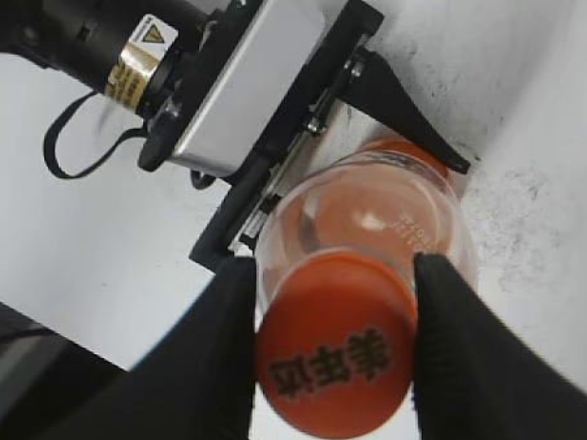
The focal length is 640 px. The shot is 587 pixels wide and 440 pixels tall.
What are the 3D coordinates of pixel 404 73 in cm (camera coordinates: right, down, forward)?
(5.9, -7.8, 33.3)

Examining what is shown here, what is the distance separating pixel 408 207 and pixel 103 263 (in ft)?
0.922

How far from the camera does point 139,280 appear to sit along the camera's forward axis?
1.279 feet

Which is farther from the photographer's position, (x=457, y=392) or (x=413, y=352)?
(x=413, y=352)

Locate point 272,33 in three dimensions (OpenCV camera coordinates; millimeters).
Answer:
(-7, -59, 200)

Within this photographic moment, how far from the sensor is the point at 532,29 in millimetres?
312

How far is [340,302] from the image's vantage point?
4.29 inches

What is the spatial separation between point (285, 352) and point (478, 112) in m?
0.251

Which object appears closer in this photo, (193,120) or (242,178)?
(193,120)

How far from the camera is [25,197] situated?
39.8 centimetres

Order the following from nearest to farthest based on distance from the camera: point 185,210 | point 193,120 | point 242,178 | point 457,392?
point 457,392
point 193,120
point 242,178
point 185,210

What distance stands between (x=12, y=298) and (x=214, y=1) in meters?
0.219

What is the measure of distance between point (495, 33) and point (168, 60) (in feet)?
0.548

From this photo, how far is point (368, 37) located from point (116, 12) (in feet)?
0.360

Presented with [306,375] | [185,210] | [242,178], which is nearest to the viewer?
[306,375]

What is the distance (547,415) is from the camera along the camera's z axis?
0.230 feet

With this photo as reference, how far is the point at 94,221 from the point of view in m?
0.390

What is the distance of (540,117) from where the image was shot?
32.0 centimetres

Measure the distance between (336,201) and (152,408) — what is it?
8.5 cm

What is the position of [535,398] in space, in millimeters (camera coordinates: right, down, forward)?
(28, 21, 74)

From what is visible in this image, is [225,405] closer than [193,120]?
Yes

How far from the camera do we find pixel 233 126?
0.208 metres

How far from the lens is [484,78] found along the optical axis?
32.3 centimetres
